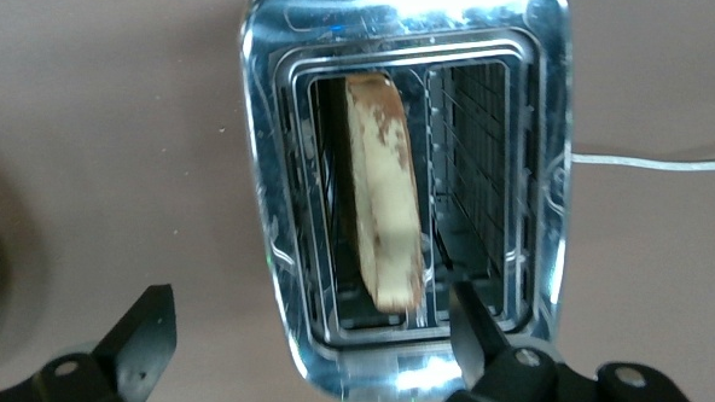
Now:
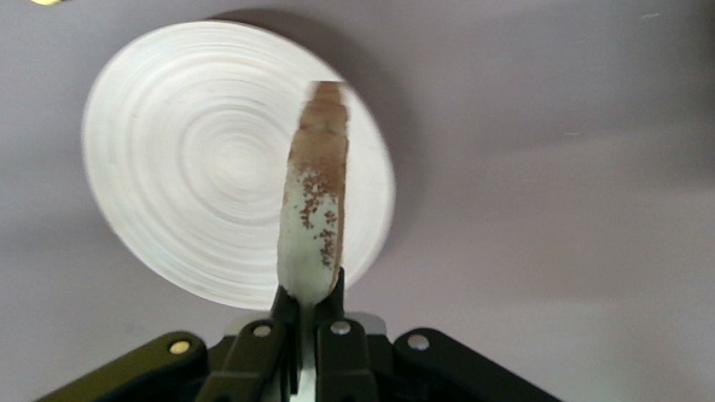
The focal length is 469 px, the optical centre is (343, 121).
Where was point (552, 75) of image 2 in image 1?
[144, 177]
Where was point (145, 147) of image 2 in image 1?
out of view
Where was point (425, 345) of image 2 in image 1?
on the gripper
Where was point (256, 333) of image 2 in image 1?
on the gripper
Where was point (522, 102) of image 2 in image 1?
[122, 200]
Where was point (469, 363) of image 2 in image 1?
on the gripper
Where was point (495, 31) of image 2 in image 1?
[86, 135]
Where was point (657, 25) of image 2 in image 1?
[224, 139]
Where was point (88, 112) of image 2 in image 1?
out of view
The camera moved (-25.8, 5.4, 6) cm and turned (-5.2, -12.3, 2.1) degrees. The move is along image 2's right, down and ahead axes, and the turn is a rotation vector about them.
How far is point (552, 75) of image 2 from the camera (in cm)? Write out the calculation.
In image 1: (144, 177)
Lens distortion: small
Corrected for the turn = (144, 177) rotated by (5.2, 12.3, -2.1) degrees = (257, 137)
Parallax in x = 257 - 552 = -295 px
Pixels from centre = 257 - 343 = -86 px
Depth = (focal length × move right - pixels from centre × move ahead) / parallax = (469 × (-25.8) - (-86) × 6) / (-295) = (-12100.2 - (-516)) / (-295) = -11584.2 / (-295) = 39.3 cm
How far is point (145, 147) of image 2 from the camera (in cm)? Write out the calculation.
In image 1: out of view, so can't triangulate
Depth ≈ 46.0 cm
